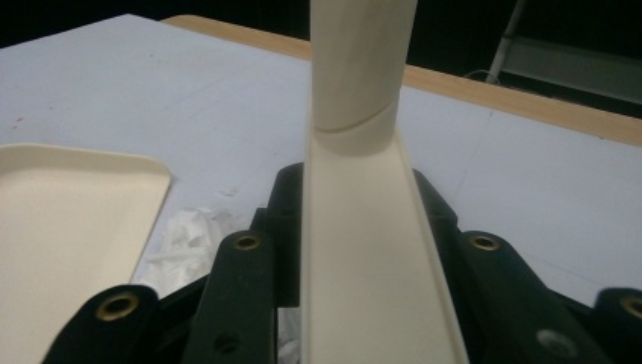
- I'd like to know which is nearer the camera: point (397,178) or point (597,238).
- point (397,178)
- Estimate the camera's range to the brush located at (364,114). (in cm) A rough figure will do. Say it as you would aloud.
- nine centimetres
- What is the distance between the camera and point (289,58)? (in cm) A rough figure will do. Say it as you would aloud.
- thirty-six centimetres
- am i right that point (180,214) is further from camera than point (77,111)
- no
